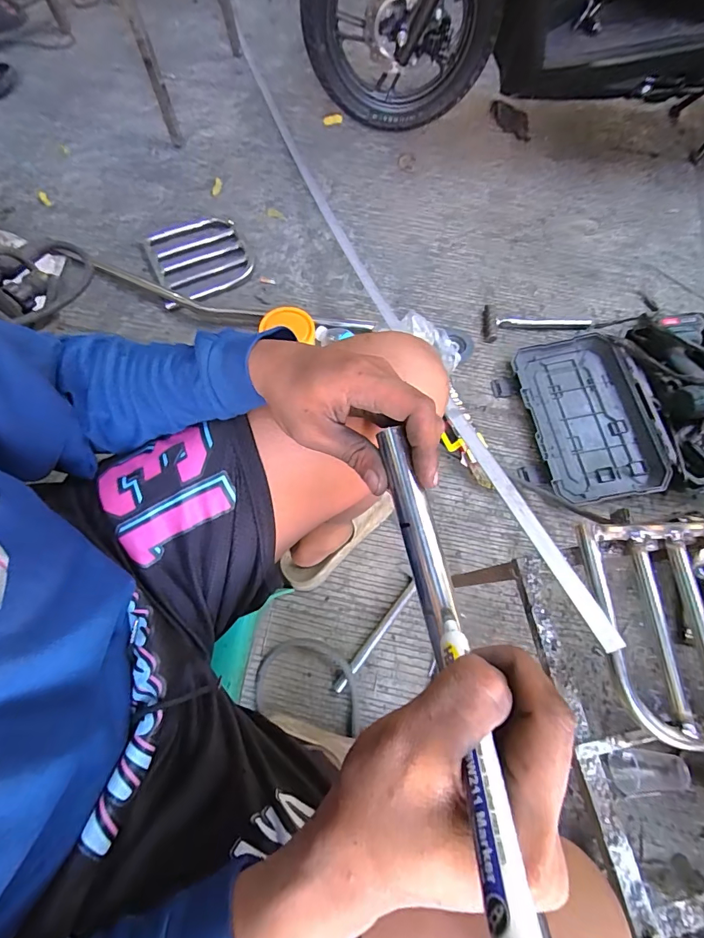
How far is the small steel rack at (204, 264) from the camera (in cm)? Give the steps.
Edge pixels: (153, 276), (243, 243)
Actual size ≈ 24.1 cm
Size in pixels = sqrt((243 - 153)^2 + (276 - 243)^2) = 96 px
Focal length ≈ 420 px
Depth = focal length * actual size / size in pixels = 420 * 24.1 / 96 = 105.4 cm
